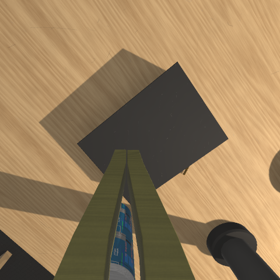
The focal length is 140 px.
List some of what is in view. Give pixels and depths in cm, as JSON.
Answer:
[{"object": "box", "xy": [158, 129], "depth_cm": 20.7}]

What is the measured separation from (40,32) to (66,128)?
15.5 cm

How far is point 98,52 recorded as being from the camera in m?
0.22

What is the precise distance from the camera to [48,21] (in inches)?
7.91

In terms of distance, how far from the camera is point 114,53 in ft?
0.73

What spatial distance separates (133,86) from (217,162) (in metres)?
0.21

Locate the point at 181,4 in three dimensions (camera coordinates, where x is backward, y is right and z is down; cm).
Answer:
(-22.1, 6.0, -20.6)

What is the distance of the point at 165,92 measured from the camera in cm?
19.8

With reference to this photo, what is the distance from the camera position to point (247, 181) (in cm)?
29.4

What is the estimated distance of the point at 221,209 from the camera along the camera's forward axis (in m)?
0.30

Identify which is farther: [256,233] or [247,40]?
[256,233]

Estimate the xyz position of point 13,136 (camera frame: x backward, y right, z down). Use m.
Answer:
(-0.226, -0.229, -0.006)

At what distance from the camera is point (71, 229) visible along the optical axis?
274 mm

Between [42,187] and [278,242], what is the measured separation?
50.0cm

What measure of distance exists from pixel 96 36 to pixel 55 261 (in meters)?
0.45

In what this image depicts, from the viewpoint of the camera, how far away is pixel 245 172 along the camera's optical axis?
0.29m
